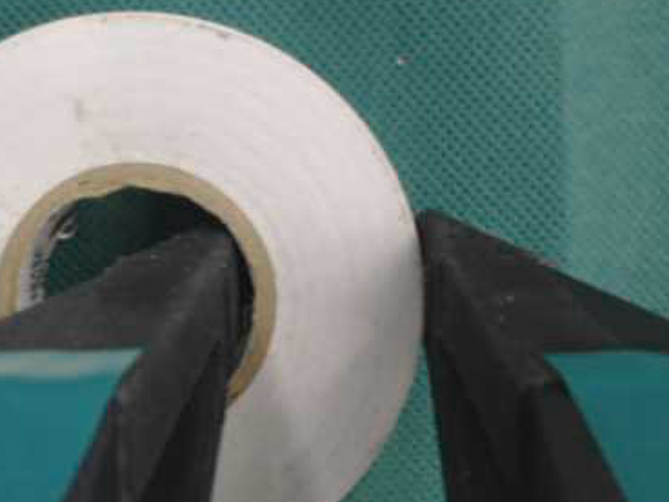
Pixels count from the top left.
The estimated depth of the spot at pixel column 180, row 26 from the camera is 5.6 inches.
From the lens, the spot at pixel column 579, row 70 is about 6.7 inches away.
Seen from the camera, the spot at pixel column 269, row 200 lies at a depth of 5.6 inches.
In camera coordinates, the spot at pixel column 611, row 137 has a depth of 6.7 inches.
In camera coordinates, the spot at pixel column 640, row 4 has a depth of 6.6 inches.
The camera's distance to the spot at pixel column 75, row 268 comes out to 6.4 inches.
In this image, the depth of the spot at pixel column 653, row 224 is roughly 6.8 inches.
